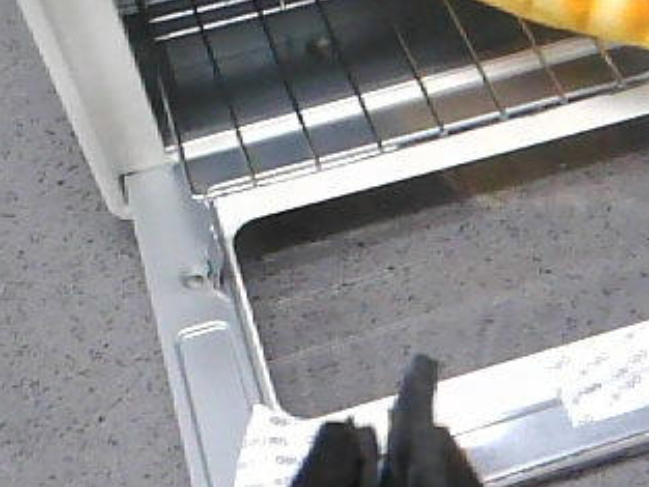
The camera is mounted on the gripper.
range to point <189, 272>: 37 cm.
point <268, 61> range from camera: 43 cm.
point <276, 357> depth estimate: 39 cm.
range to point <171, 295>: 37 cm.
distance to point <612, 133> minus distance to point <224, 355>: 9 cm.
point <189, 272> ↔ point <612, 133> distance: 20 cm.
